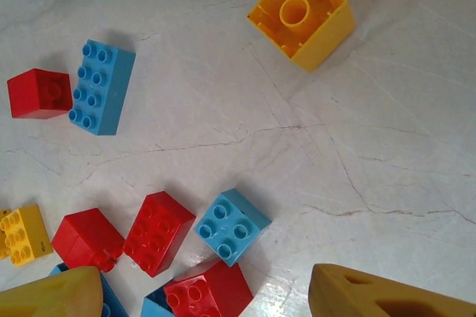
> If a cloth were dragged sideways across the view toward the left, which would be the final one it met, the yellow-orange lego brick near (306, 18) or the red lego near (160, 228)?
the red lego
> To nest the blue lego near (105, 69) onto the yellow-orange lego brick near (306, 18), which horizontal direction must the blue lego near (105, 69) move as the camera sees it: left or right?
right
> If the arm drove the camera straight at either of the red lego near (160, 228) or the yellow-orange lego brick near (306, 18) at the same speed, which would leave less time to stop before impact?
the yellow-orange lego brick
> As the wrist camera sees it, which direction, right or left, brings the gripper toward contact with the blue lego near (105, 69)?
left
